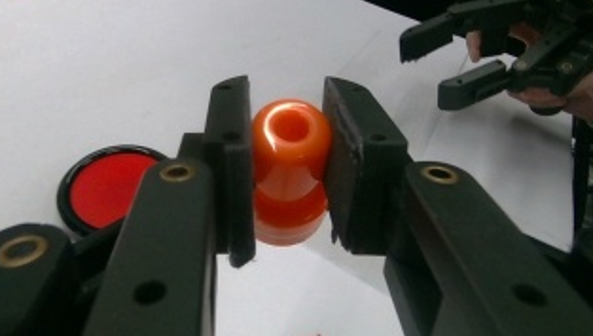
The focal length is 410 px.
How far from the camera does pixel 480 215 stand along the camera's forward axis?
67 mm

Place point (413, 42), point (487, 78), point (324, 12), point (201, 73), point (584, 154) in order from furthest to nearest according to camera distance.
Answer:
point (324, 12), point (584, 154), point (201, 73), point (413, 42), point (487, 78)

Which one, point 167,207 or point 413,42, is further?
point 413,42

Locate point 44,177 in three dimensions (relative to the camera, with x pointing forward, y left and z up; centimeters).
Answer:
(22.5, 14.6, -0.6)

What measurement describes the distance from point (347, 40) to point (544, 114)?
186mm

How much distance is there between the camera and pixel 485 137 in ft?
1.156

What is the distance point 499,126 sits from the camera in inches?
14.50

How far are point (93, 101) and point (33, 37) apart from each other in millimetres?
99

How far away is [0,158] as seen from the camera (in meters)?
0.227

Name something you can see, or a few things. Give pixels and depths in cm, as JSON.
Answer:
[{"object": "orange stamp", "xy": [288, 168], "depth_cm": 9.6}]

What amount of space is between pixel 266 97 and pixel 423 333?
269 mm

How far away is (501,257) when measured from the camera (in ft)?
0.195

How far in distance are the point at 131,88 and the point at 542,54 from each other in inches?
10.76

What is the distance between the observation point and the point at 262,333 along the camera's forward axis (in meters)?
0.197

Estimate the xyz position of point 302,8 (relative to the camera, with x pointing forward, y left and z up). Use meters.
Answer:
(0.448, -0.006, 0.175)

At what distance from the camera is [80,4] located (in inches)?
14.15

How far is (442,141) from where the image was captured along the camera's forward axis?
1.098ft

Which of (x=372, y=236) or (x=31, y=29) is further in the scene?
(x=31, y=29)
